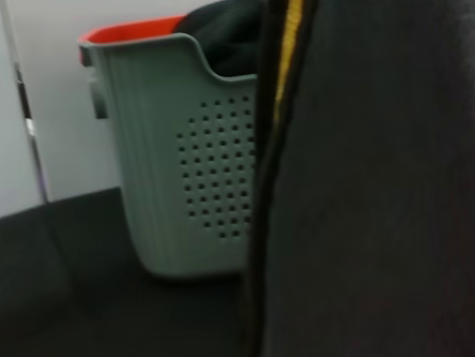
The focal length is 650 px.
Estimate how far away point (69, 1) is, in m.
0.742
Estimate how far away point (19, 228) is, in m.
0.686
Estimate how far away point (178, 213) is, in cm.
48.8
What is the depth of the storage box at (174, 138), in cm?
50.0
